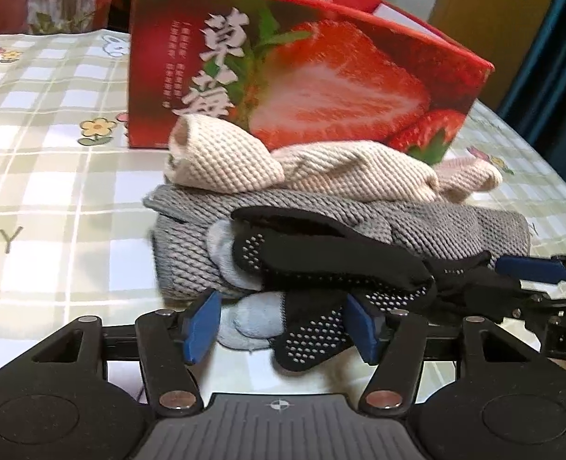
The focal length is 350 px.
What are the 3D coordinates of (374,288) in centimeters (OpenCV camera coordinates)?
(4.7, 3.0, 17.4)

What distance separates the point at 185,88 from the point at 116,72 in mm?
172

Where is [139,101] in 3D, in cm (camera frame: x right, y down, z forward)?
(-10.0, -8.8, 21.7)

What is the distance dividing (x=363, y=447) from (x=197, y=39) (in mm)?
224

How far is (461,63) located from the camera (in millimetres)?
250

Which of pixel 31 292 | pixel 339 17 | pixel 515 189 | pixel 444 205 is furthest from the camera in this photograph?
pixel 515 189

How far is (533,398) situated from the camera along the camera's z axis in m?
0.05

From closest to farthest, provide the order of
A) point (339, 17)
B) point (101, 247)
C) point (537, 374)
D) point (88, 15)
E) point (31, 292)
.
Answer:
point (537, 374)
point (31, 292)
point (101, 247)
point (339, 17)
point (88, 15)

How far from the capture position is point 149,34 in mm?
183

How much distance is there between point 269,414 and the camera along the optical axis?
58mm

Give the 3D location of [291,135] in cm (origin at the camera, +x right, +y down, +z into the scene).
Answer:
(0.7, -7.5, 27.4)

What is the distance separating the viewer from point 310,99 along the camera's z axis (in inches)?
9.87

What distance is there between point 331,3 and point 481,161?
6.91 inches

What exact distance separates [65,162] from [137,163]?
57 millimetres

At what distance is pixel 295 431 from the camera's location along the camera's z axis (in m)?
0.05

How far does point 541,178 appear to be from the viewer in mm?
441

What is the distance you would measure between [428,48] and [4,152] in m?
0.35

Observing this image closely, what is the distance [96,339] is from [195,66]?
189 mm

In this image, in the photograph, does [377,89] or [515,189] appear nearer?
[377,89]

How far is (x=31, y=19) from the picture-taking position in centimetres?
47.0

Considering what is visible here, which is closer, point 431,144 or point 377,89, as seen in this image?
point 377,89

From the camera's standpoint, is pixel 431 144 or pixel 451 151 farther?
pixel 451 151

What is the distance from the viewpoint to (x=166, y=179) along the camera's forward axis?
214 mm
